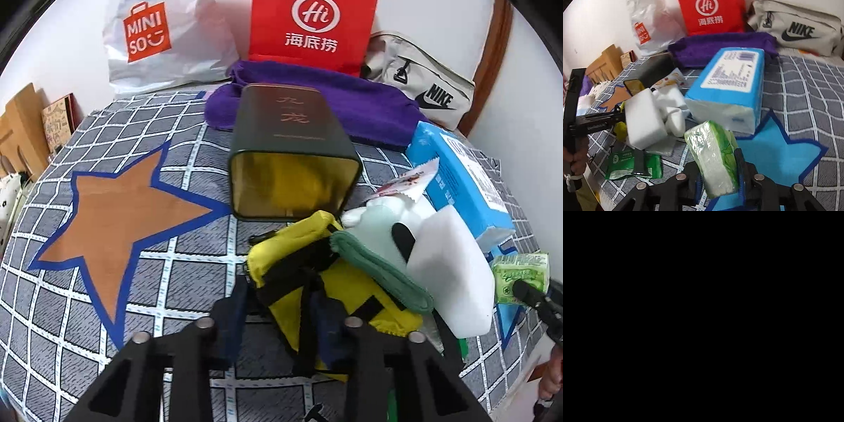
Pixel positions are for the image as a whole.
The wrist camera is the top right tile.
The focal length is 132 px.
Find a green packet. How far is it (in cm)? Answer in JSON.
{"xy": [632, 163], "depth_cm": 16.2}
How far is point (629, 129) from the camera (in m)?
0.15
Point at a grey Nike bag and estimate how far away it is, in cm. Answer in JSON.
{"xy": [798, 29], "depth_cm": 28.7}
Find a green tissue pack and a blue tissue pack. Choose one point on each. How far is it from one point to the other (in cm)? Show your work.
Green tissue pack: at (716, 161), depth ≈ 9.0 cm
Blue tissue pack: at (728, 92), depth ≈ 15.0 cm
Difference across the image ≈ 6.1 cm
Depth difference = 15.0 − 9.0 = 6.0 cm
Straight-line distance = √(difference across the image² + depth difference²) = √(6.1² + 6.0²) = 8.6 cm
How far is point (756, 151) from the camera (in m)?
0.15
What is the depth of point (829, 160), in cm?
11.9
